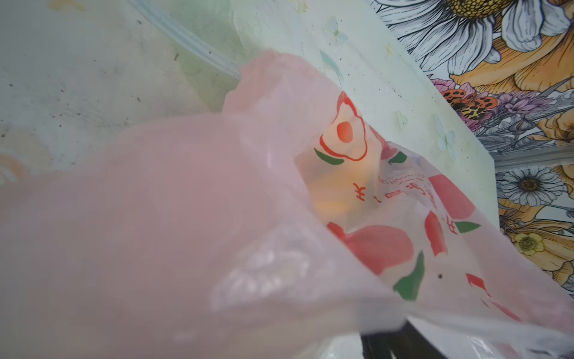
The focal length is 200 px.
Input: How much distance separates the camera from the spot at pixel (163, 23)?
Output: ~187 millimeters
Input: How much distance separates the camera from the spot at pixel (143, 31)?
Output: ~177 millimeters
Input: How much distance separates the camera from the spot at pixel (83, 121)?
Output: ~147 millimeters
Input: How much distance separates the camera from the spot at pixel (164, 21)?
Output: ~187 millimeters
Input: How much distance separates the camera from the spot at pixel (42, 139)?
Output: ~135 millimeters
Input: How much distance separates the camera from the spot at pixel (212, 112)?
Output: ~197 millimeters
